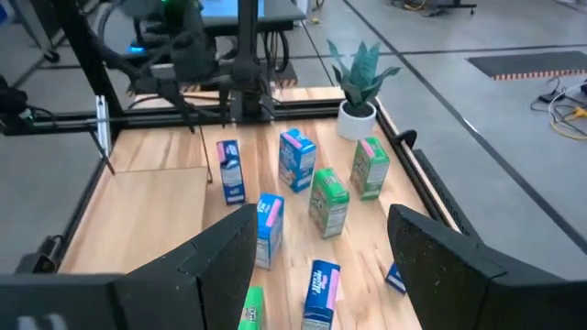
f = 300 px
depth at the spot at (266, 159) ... 760 mm.
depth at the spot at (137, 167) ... 721 mm.
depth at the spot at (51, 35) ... 3110 mm.
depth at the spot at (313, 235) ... 601 mm.
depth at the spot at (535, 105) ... 2829 mm.
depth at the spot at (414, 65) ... 3375 mm.
